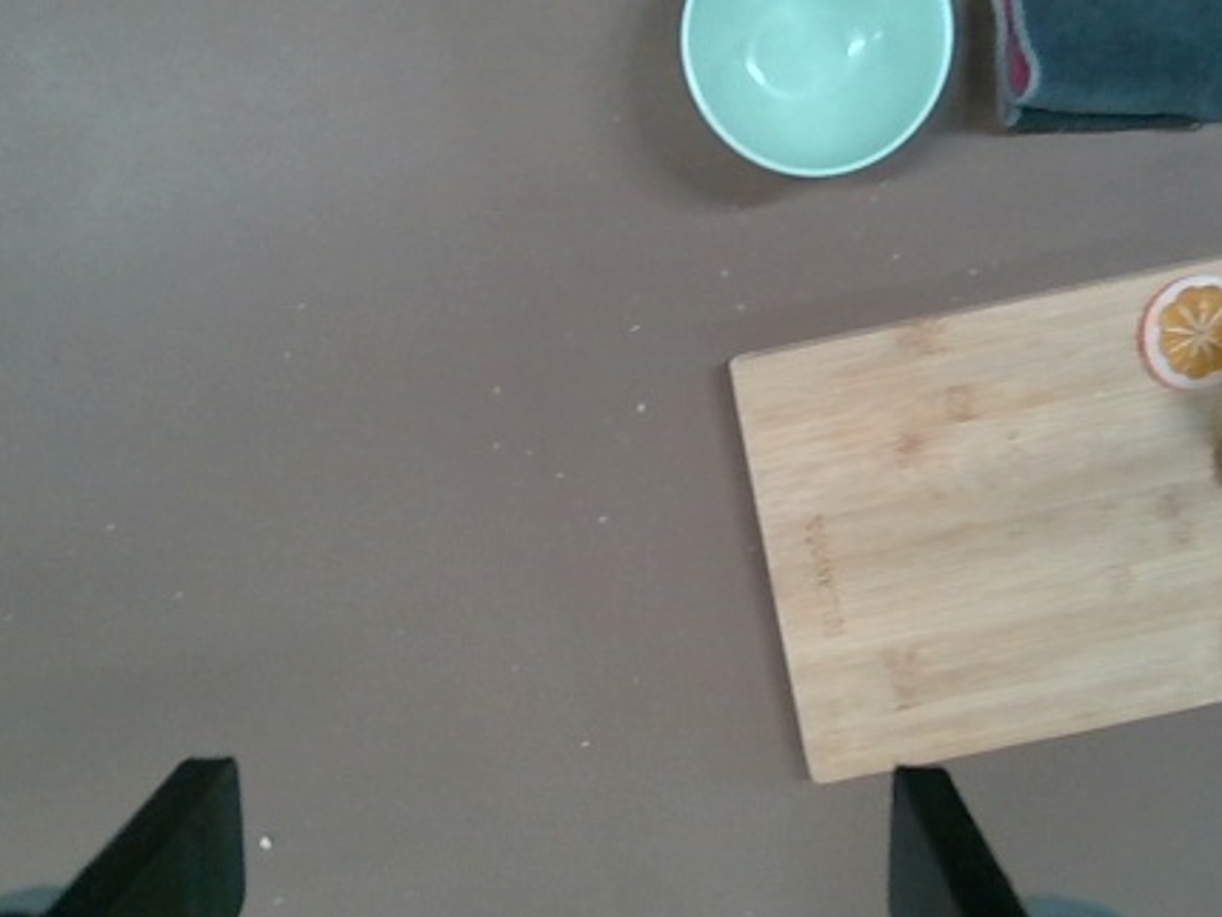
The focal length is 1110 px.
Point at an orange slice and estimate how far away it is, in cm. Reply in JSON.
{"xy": [1197, 321], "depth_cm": 54.7}
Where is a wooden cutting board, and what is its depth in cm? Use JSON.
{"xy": [995, 512], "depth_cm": 56.7}
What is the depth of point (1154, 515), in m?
0.569
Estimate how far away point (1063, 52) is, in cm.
50.7
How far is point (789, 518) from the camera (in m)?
0.567
